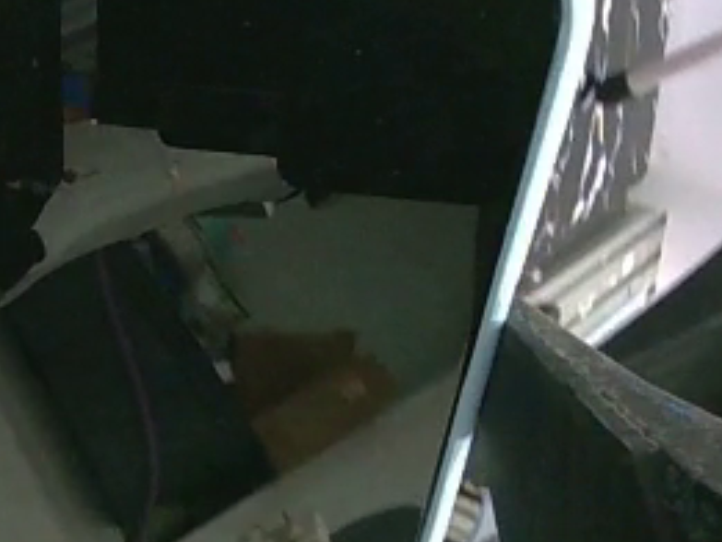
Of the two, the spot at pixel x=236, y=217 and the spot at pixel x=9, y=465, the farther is the spot at pixel x=9, y=465.
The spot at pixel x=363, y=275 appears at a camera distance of 12.9 centimeters.
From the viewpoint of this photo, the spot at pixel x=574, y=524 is 11.3 centimeters away.
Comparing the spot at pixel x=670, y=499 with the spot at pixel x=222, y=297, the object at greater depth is the spot at pixel x=222, y=297.
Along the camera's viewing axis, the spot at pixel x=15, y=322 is 13.2 centimeters out.
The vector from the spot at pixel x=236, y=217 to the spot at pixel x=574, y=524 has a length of 4.8 centimeters.
